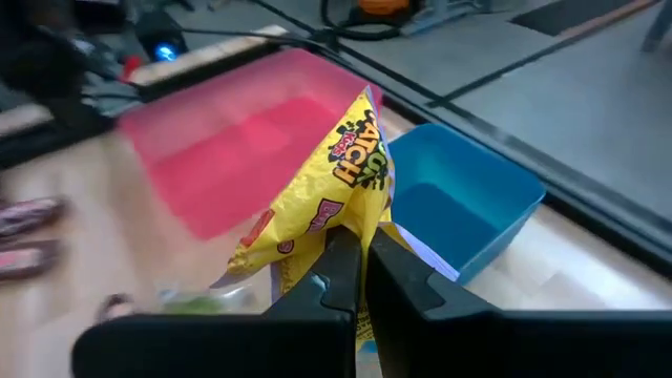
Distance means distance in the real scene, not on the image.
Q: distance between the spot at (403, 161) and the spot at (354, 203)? 0.250 metres.
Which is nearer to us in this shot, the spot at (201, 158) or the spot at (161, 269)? The spot at (161, 269).
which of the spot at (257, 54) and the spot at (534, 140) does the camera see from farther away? The spot at (534, 140).
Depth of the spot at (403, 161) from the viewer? 0.339 metres.
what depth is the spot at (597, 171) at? 1.493 metres.
